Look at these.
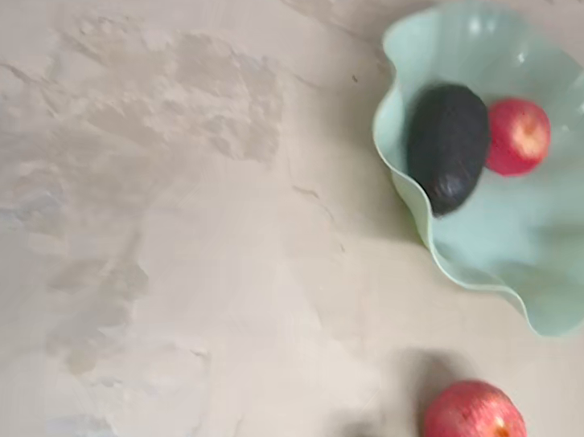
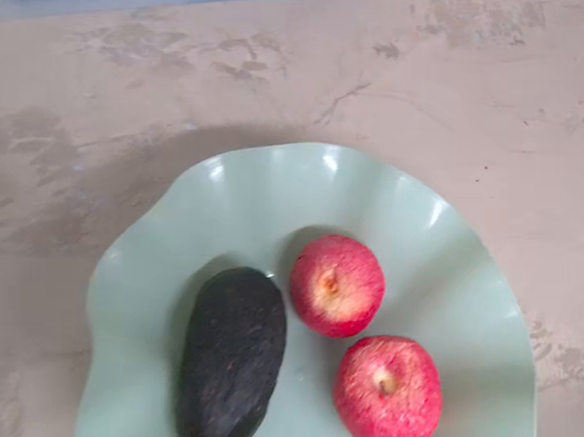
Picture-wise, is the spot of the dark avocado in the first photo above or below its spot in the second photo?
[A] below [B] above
B
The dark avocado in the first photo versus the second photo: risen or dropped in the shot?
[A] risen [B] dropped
A
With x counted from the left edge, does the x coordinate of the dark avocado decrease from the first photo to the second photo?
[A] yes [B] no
A
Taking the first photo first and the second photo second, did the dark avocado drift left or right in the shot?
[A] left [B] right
A
